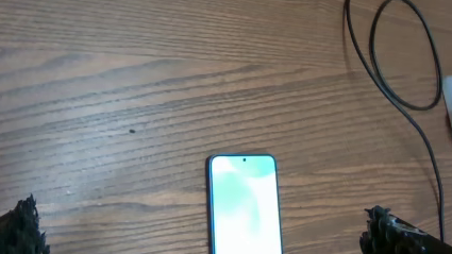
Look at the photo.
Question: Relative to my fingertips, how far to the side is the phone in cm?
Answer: Right: 3.4 cm.

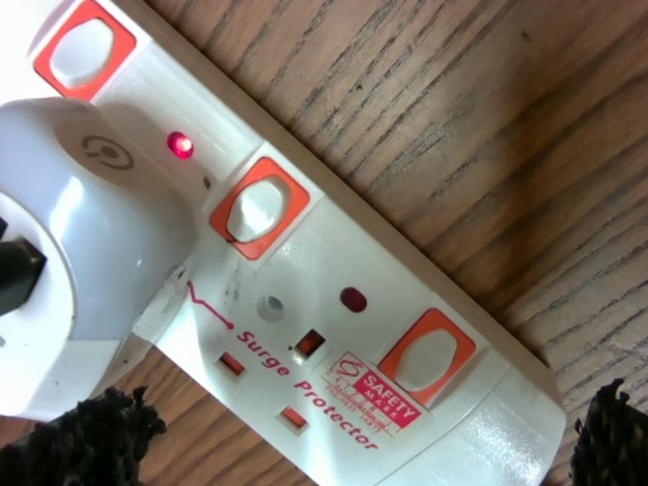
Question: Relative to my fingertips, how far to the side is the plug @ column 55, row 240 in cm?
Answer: Left: 5.4 cm.

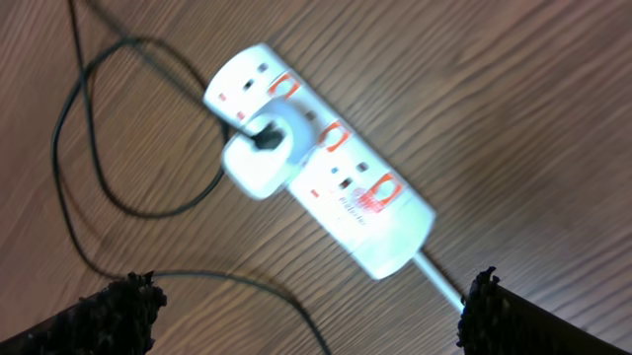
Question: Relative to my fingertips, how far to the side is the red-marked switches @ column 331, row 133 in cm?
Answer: Right: 1.2 cm.

